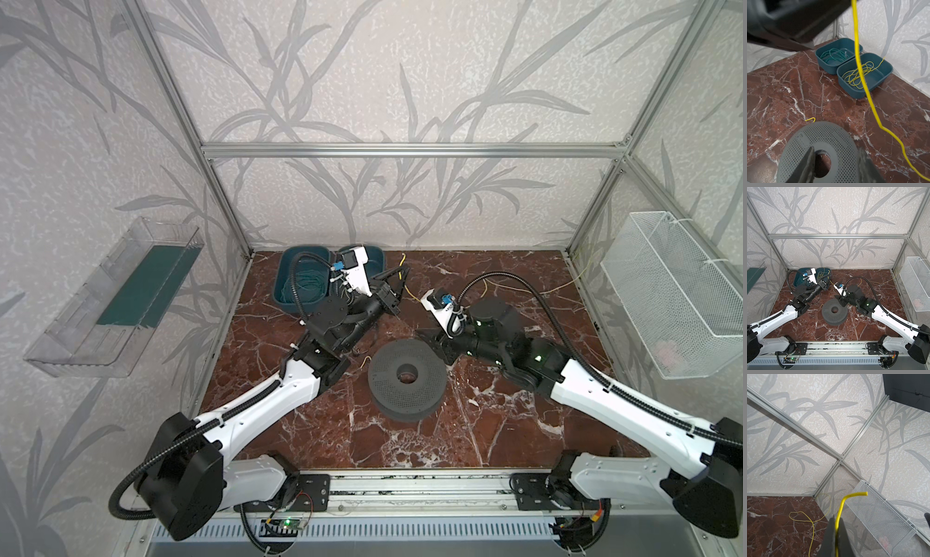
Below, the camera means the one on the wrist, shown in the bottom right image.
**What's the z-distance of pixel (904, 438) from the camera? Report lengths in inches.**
Looks like 27.1 inches.

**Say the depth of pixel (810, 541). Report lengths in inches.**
It's roughly 20.0 inches from the lens.

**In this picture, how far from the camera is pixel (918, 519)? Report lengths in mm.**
Looks like 565 millimeters.

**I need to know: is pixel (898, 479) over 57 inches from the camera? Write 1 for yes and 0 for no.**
0

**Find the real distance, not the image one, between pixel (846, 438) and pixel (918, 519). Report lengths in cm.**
I'd say 63.5 centimeters.

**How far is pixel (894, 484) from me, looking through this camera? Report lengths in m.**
It's about 0.656 meters away.

